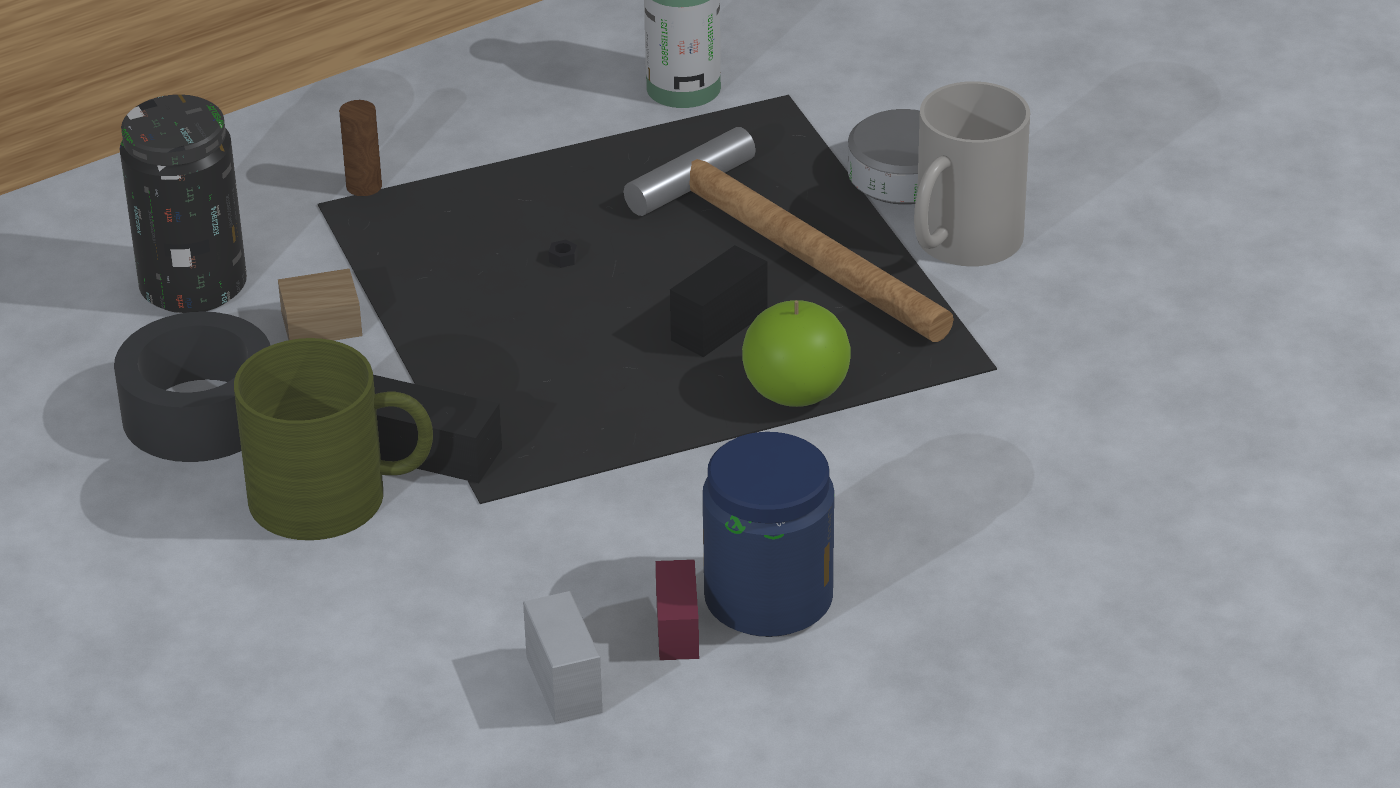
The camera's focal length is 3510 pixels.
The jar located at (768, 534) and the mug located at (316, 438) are 0.3 m apart.
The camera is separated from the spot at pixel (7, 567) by 2.3 m.
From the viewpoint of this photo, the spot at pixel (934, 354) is 2.5 m away.
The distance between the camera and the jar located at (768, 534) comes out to 2.2 m.
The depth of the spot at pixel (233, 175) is 2.5 m.
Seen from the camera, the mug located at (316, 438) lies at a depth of 2.3 m.
